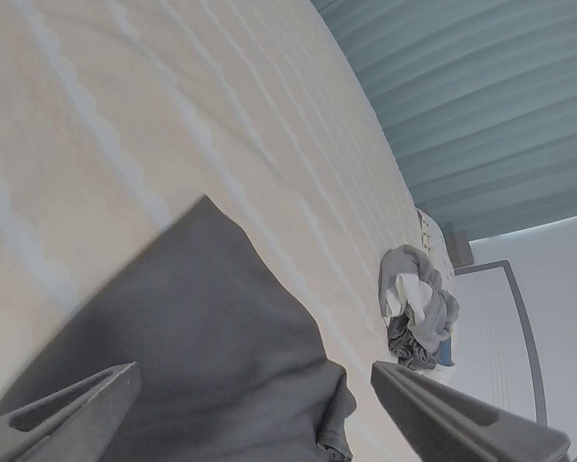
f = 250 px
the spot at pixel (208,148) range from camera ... 19.7 centimeters.
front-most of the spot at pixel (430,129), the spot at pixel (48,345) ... The spot at pixel (48,345).
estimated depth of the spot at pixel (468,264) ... 139.7 centimeters.
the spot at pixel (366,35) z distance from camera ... 120.8 centimeters.
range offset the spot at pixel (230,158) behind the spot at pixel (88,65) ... 9.5 centimeters.
